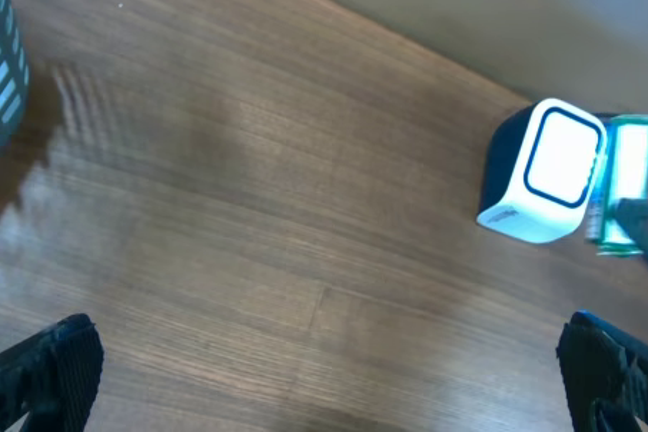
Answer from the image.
Robot, is the scanner at <547, 173> under 1 meter from your finger tips?
Options: Yes | No
Yes
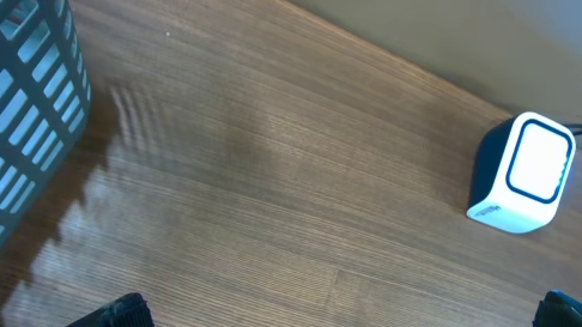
Robot, is the blue slatted basket at <16, 94> under 0.5 meters from your finger tips?
Options: No | Yes
Yes
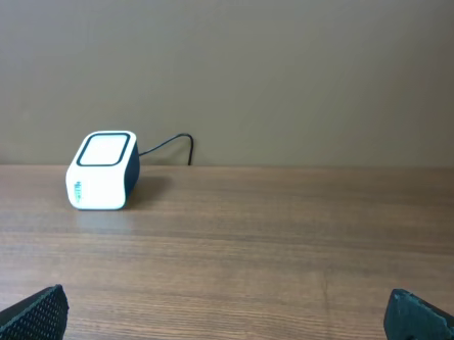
Robot, is the scanner at <102, 171> under 0.3 meters from your finger tips?
Options: No | Yes
No
